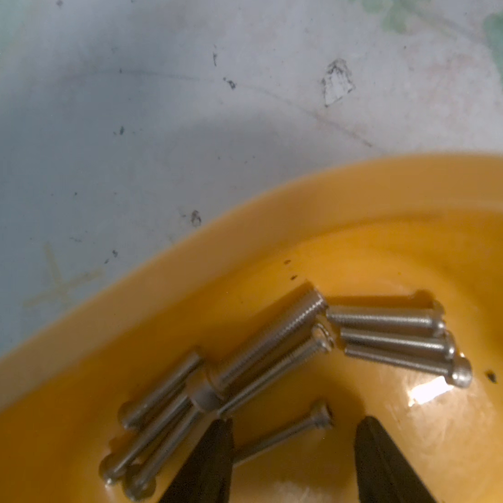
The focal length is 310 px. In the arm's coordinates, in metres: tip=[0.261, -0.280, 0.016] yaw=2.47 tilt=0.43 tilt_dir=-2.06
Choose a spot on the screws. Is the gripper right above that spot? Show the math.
Screws: at (273, 336)
Where the gripper would land: (292, 422)
Offset right in the image ≈ -0.005 m
Offset up in the image ≈ 0.027 m
Image right, in the arm's axes = (cos(yaw), sin(yaw)) = (cos(2.47), sin(2.47)) = (-0.783, 0.622)
Image up, in the arm's axes = (-sin(yaw), cos(yaw)) = (-0.622, -0.783)
Move = offset right · image right + offset up · image up = -0.005 · (-0.783, 0.622) + 0.027 · (-0.622, -0.783) = (-0.013, -0.024) m
Target = tip + move = (0.261, -0.280) + (-0.013, -0.024) = (0.248, -0.304) m
Length of the move = √((-0.013)² + (-0.024)²) = 0.027 m
Lined up (within 0.02 m)? 0.027 ≥ 0.02, so no
